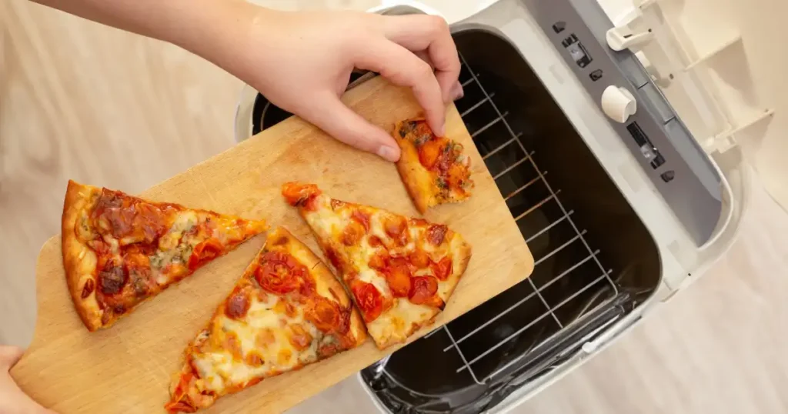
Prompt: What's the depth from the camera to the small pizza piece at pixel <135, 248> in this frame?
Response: About 46.7cm

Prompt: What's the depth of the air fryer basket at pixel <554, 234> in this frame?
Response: About 53.3cm

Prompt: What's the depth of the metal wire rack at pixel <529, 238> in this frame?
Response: About 53.4cm

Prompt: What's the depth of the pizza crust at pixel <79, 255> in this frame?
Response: About 46.1cm

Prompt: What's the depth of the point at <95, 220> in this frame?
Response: About 46.4cm

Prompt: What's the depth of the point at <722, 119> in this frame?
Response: About 42.8cm

